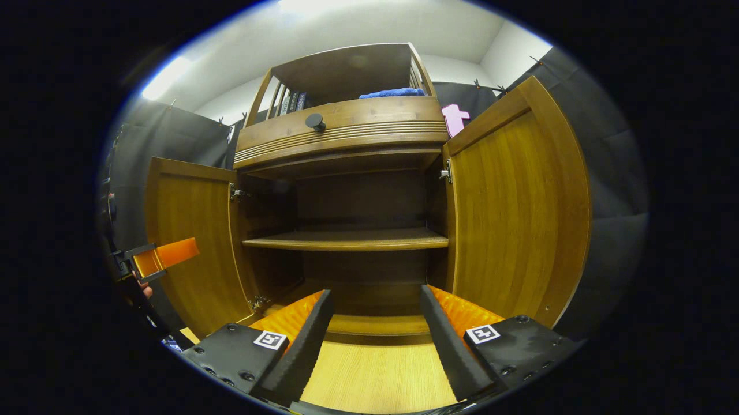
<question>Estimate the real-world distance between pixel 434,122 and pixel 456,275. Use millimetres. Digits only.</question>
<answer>133</answer>
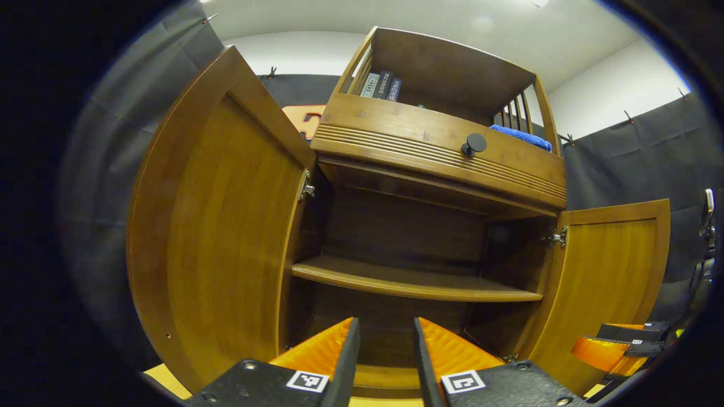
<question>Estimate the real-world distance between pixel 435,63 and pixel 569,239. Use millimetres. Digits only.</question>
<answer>746</answer>
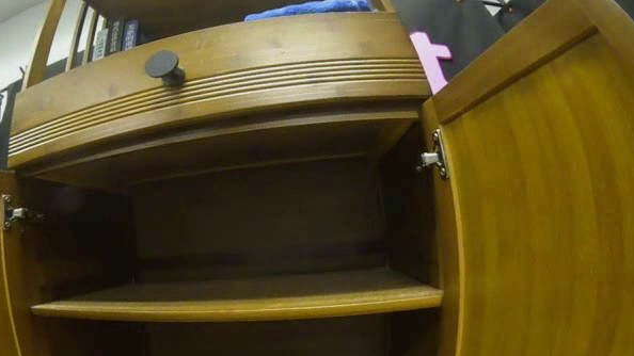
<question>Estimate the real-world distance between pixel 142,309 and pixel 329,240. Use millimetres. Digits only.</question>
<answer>157</answer>
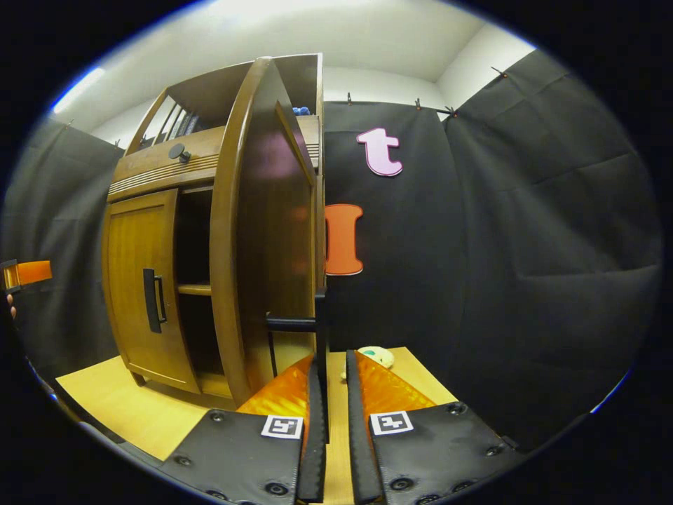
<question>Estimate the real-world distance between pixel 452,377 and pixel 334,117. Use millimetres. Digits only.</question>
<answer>628</answer>
